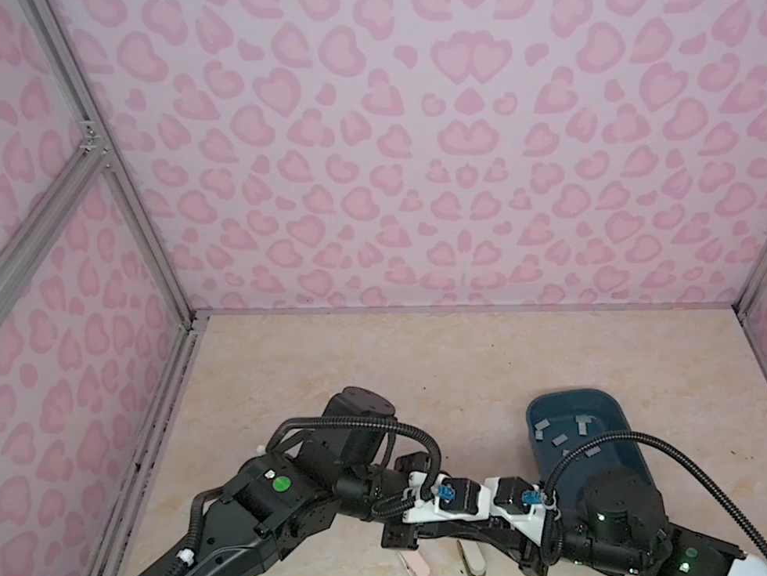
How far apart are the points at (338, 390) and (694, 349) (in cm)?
71.2
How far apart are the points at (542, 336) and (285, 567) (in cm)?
64.9
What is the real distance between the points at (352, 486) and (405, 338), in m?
0.632
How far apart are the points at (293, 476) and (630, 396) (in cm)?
75.7
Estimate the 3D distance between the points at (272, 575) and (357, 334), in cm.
50.1
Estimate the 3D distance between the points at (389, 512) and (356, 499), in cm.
3.9
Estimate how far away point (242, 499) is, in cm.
50.4
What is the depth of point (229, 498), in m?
0.504
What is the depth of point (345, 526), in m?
0.932
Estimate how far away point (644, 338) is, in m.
1.188
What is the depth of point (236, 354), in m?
1.184
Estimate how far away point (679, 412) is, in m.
1.074
